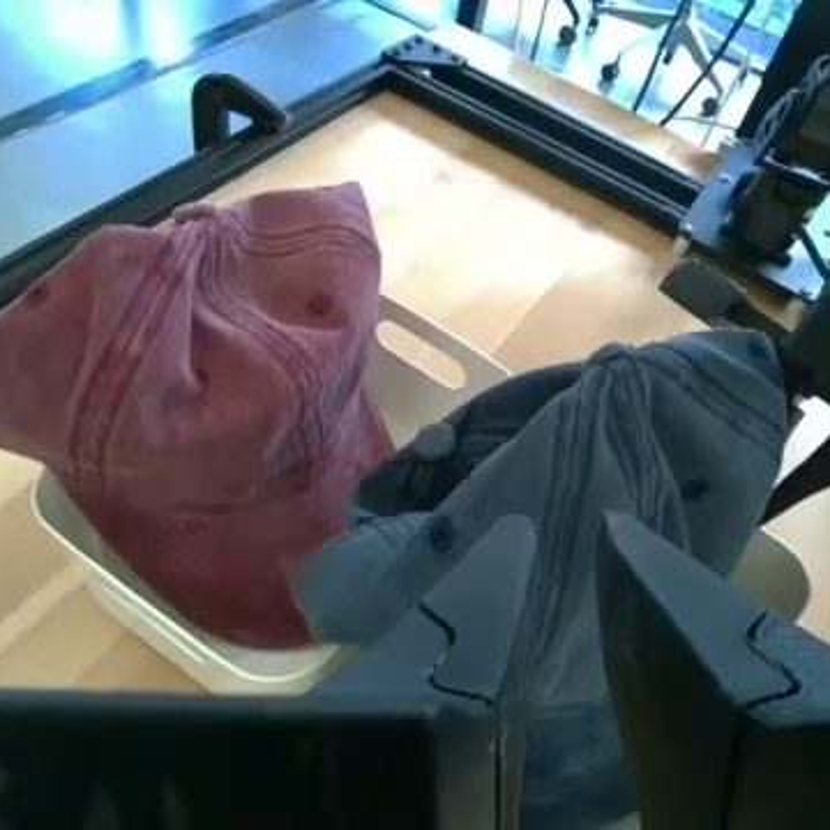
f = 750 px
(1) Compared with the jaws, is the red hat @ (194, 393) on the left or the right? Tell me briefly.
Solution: The red hat @ (194, 393) is positioned to the gripper's left.
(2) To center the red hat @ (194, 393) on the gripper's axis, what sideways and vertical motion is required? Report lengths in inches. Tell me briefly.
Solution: Shift 4.4 inches left and 1.1 inches down.
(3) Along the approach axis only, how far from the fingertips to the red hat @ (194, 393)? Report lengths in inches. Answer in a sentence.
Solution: The fingertips would come level with the red hat @ (194, 393) after a forward move of 6.3 inches.
